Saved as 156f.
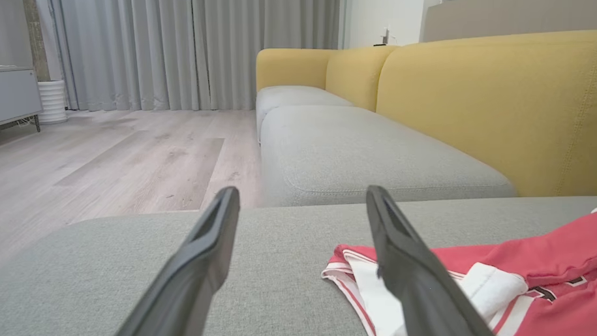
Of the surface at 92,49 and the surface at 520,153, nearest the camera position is the surface at 520,153.
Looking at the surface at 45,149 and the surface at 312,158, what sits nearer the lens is the surface at 312,158.
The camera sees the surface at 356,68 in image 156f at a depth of 1.97 m.
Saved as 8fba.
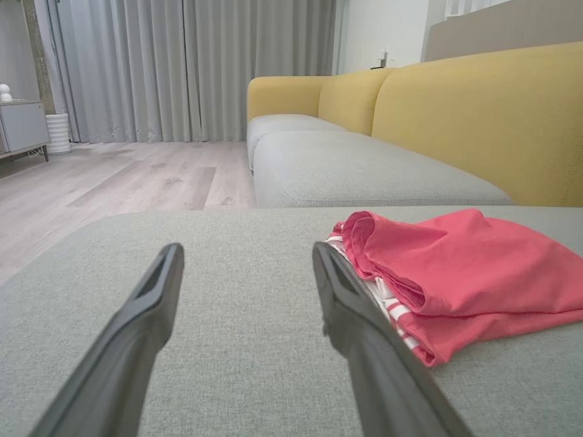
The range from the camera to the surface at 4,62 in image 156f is 2.48 m.
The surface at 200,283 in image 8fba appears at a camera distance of 0.30 m.
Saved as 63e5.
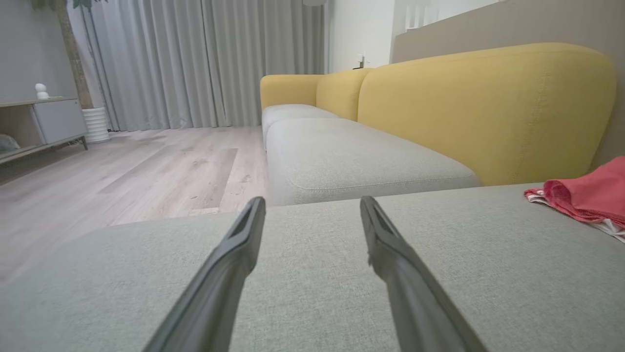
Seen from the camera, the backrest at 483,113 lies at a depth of 0.67 m.
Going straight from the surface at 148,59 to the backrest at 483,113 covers 3.69 m.
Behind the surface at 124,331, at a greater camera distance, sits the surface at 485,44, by 0.79 m.
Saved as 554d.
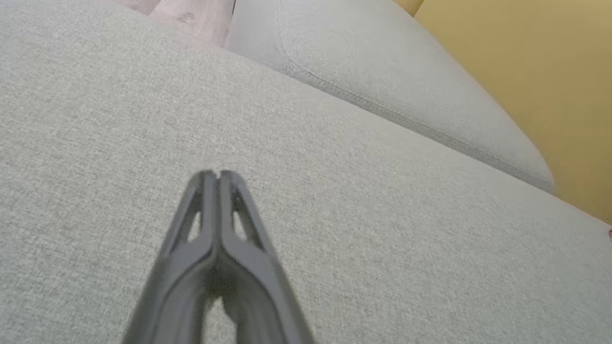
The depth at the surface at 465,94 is 0.86 m.
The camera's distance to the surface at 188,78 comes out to 0.33 m.
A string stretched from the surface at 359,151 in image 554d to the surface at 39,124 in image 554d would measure 0.25 m.
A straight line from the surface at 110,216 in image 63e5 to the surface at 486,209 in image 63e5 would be 1.41 m long.
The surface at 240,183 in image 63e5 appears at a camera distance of 1.46 m.
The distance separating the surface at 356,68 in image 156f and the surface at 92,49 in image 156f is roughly 2.89 m.
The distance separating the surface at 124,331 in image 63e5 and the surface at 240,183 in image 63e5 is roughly 1.31 m.
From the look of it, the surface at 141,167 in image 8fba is 2.37 m from the camera.
